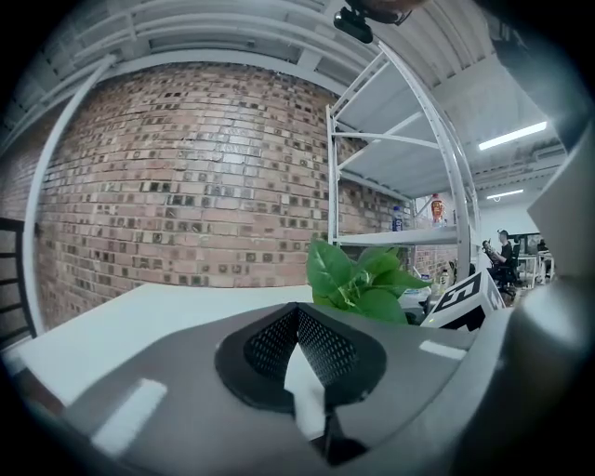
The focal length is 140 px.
(1) Depth estimate for the surface at (337,139), please. Give it in cm.
Solution: It's roughly 87.6 centimetres from the lens.
(2) Please report the distance between the lens and the surface at (200,166). Give it in cm.
Solution: The camera is 56.6 centimetres from the surface at (200,166).
(3) What's the distance from my viewpoint to the surface at (304,336)? Give it in cm.
Solution: Around 9.4 centimetres.
(4) Compare the surface at (360,230) with the surface at (297,161): which one is closer to the camera?
Solution: The surface at (297,161) is closer to the camera.
(5) Compare the depth of the surface at (323,119) and the surface at (277,262). Which is farther?
Solution: The surface at (323,119) is further away.
(6) Distance of the surface at (200,166) relative to the surface at (337,139)? Give it in cm.
Solution: roughly 89.4 centimetres
